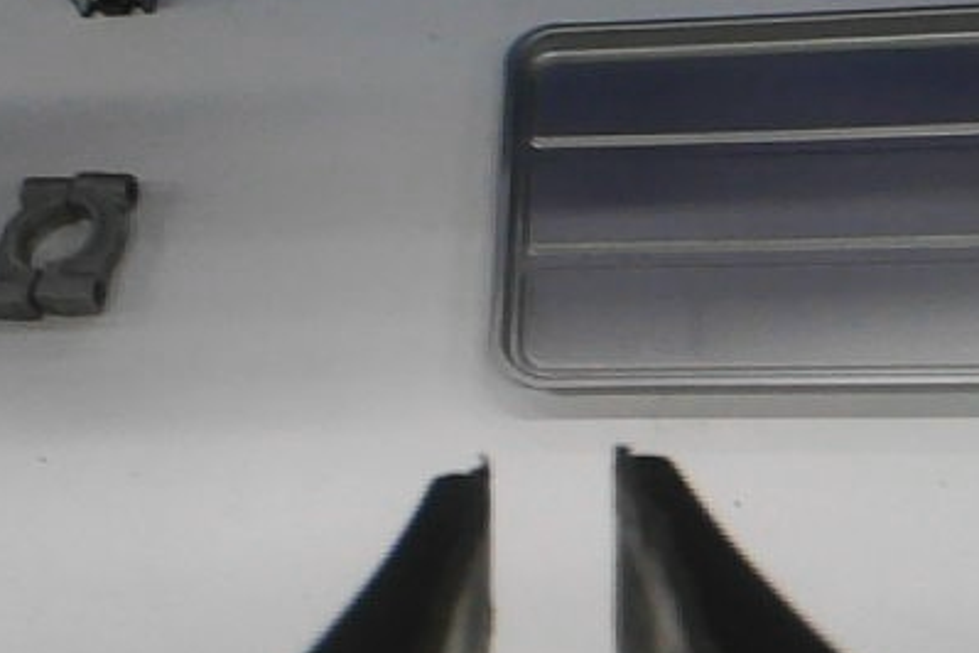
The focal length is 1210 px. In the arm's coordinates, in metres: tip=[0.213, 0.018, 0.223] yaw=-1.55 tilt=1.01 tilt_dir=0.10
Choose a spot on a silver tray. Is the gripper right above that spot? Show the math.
Silver tray: pixel (955, 192)
Spot straight below the gripper: below the image
Error right in the image ≈ 0.104 m
Error up in the image ≈ 0.196 m
Image right, in the arm's axes = (cos(yaw), sin(yaw)) = (cos(-1.55), sin(-1.55)) = (0.021, -1.000)
Image up, in the arm's axes = (-sin(yaw), cos(yaw)) = (1.000, 0.021)
Move = error right × image right + error up × image up = 0.104 × (0.021, -1.000) + 0.196 × (1.000, 0.021) = (0.198, -0.100) m
Target = tip + move = (0.213, 0.018) + (0.198, -0.100) = (0.411, -0.082) m
Length of the move = √(0.198² + (-0.100)²) = 0.222 m
Lined up (within 0.02 m)? 0.222 ≥ 0.02, so no
